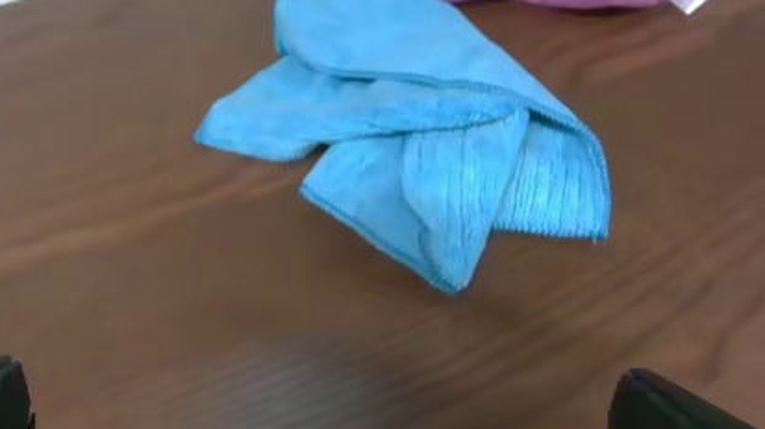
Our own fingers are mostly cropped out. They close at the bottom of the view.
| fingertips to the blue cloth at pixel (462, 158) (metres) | 0.223 |
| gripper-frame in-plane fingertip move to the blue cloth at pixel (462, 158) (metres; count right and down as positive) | 0.072, 0.037 |
